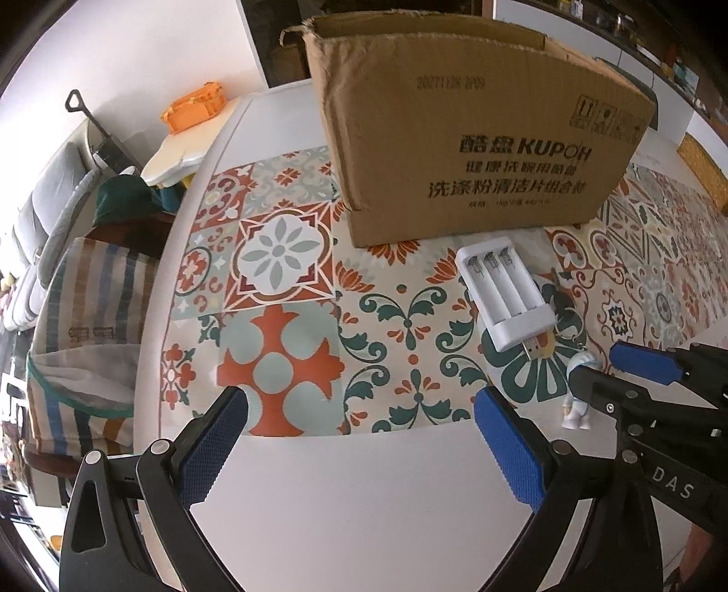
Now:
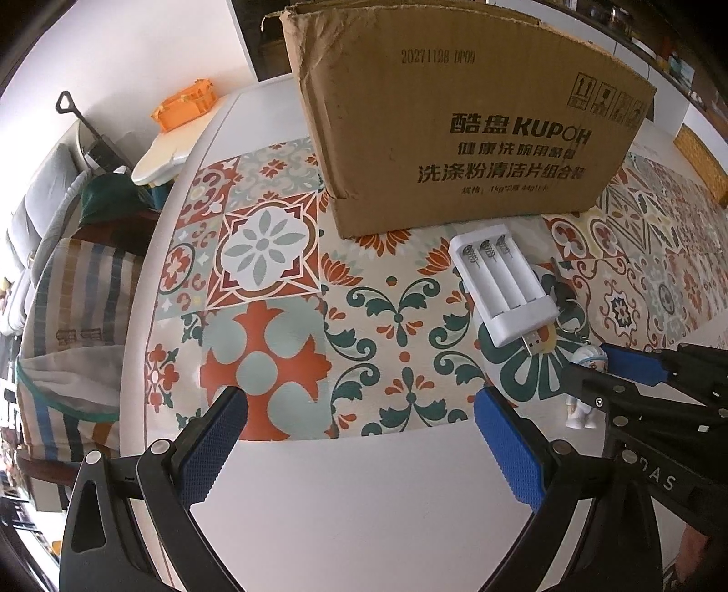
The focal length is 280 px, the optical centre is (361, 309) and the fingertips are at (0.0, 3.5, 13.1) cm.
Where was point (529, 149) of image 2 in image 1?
[533, 166]
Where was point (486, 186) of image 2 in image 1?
[491, 201]
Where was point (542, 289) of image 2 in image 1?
[542, 298]
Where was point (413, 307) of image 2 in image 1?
[421, 313]
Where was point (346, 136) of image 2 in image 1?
[364, 154]
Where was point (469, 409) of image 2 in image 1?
[471, 409]
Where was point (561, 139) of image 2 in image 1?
[563, 156]
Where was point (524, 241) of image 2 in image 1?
[526, 252]
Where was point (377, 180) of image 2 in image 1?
[391, 195]
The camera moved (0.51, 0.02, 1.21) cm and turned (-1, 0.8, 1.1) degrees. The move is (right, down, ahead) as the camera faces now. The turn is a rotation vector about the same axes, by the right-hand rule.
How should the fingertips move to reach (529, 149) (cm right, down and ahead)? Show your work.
Match in image 1: (533, 166)
Lens distortion: too large to triangulate
Depth by eye ≈ 12.2 cm
Right of the camera ≈ 9.9 cm
Down from the camera ≈ -9.4 cm
Offset = (right, down, depth) - fingertips = (9.9, -9.4, 12.2) - (0.0, 3.5, 13.1) = (9.9, -12.9, -0.9) cm
Is that point where the fingertips would close? no
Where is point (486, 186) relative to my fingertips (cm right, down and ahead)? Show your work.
Match in image 1: (491, 201)
Lens distortion: too large to triangulate
Depth by eye ≈ 15.4 cm
Right of the camera ≈ 8.0 cm
Down from the camera ≈ -7.9 cm
Offset = (right, down, depth) - fingertips = (8.0, -7.9, 15.4) - (0.0, 3.5, 13.1) = (8.0, -11.4, 2.3) cm
Is that point where the fingertips would close? no
